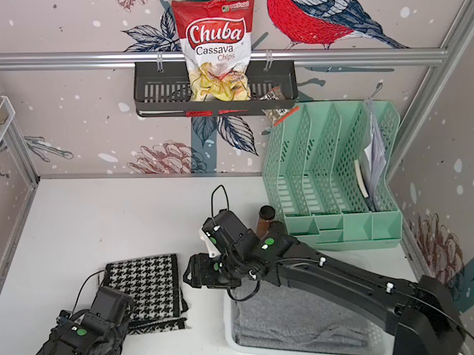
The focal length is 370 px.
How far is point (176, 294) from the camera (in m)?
0.91
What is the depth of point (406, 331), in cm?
43.9
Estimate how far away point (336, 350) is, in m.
0.79
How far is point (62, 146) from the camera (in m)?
1.21
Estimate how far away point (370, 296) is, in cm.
49.1
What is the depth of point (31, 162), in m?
1.23
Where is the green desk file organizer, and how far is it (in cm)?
(324, 164), 112.7 cm
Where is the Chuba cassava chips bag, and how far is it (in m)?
(218, 65), 0.866 m
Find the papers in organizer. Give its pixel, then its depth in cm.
(370, 168), 94.0 cm
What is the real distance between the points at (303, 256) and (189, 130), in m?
0.70
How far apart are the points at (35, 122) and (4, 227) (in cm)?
34.2
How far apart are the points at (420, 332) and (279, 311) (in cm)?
42.3
